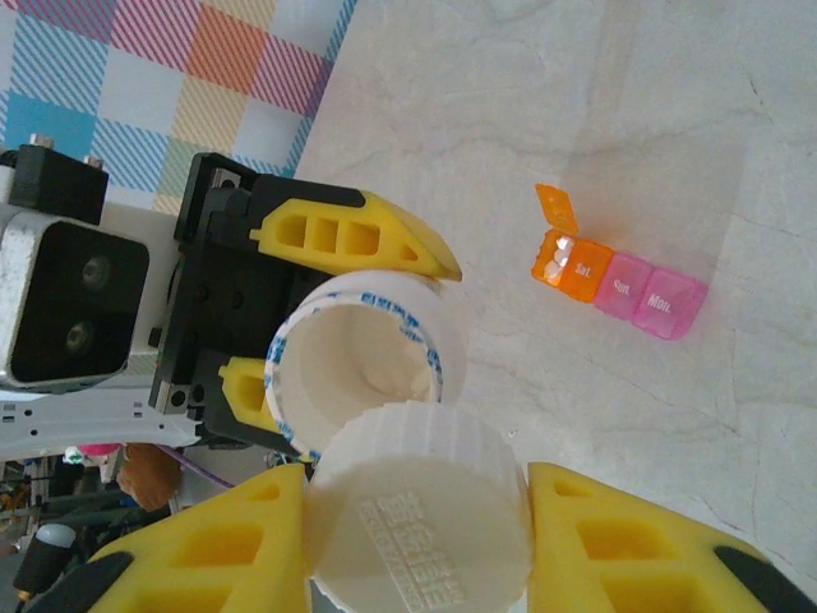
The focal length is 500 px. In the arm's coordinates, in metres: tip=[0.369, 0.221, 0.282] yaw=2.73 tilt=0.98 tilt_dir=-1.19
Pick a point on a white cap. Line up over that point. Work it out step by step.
White cap: pixel (421, 511)
Going straight down, the gripper lands at: (410, 497)
Offset right in the picture ≈ 0.011 m
Offset up in the picture ≈ 0.000 m
Picture right, in the arm's axes = (cos(yaw), sin(yaw)) = (cos(2.73), sin(2.73)) = (-0.916, 0.400)
Picture up, in the arm's axes = (-sin(yaw), cos(yaw)) = (-0.400, -0.916)
Move = offset right × picture right + offset up × picture up = 0.011 × (-0.916, 0.400) + 0.000 × (-0.400, -0.916) = (-0.010, 0.004) m
Target = tip + move = (0.369, 0.221) + (-0.010, 0.004) = (0.359, 0.225) m
Length of the move = √((-0.010)² + 0.004²) = 0.011 m
Already lined up (within 0.02 m)? 0.011 < 0.02, so yes
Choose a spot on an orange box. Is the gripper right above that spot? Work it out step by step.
Orange box: pixel (571, 266)
Going straight down, the gripper lands at: (410, 497)
Offset right in the picture ≈ -0.099 m (measured parallel to the ground, though from here the point appears right of the landing spot)
Offset up in the picture ≈ 0.105 m
Picture right, in the arm's axes = (cos(yaw), sin(yaw)) = (cos(2.73), sin(2.73)) = (-0.916, 0.400)
Picture up, in the arm's axes = (-sin(yaw), cos(yaw)) = (-0.400, -0.916)
Move = offset right × picture right + offset up × picture up = -0.099 × (-0.916, 0.400) + 0.105 × (-0.400, -0.916) = (0.049, -0.136) m
Target = tip + move = (0.369, 0.221) + (0.049, -0.136) = (0.418, 0.085) m
Length of the move = √(0.049² + (-0.136)²) = 0.145 m
Lined up (within 0.02 m)? 0.145 ≥ 0.02, so no
